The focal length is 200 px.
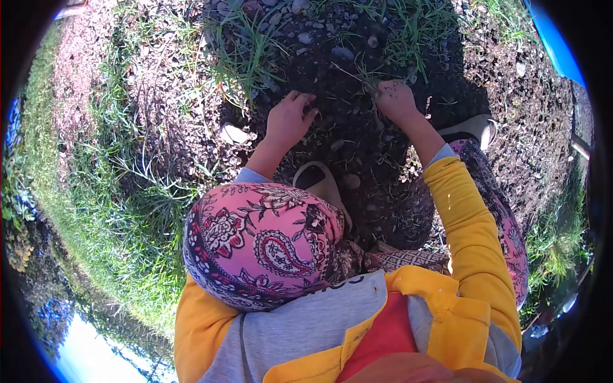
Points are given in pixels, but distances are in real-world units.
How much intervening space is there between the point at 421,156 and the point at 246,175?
1.022ft

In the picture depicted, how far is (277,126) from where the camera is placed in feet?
1.090

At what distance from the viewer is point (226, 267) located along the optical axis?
0.437 ft

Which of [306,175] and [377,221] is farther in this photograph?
[377,221]

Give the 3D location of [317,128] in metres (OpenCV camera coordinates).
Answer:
(0.032, -0.151, 0.445)

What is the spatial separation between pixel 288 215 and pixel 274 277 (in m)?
0.057

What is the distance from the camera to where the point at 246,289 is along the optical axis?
145 mm

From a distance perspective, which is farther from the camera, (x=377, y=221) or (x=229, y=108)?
(x=377, y=221)

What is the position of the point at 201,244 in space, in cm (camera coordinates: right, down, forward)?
(-8.2, 4.1, 13.7)

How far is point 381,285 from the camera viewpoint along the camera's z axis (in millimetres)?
163

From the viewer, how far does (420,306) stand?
5.52 inches

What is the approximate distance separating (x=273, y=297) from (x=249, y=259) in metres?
0.054

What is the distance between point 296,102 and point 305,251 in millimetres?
276

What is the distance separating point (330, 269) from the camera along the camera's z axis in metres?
0.197

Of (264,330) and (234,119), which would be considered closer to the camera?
(264,330)

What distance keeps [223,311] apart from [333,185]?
39.4 centimetres

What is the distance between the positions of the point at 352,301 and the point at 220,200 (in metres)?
0.152

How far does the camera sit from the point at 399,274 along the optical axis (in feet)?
0.595

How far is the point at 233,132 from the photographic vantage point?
1.473ft

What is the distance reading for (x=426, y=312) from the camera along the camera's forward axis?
134 mm

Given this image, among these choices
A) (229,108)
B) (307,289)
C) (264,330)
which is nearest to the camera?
(264,330)

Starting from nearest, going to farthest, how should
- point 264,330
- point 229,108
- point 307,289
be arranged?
point 264,330, point 307,289, point 229,108

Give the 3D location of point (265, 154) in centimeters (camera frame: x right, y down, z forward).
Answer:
(-6.7, -6.7, 33.9)
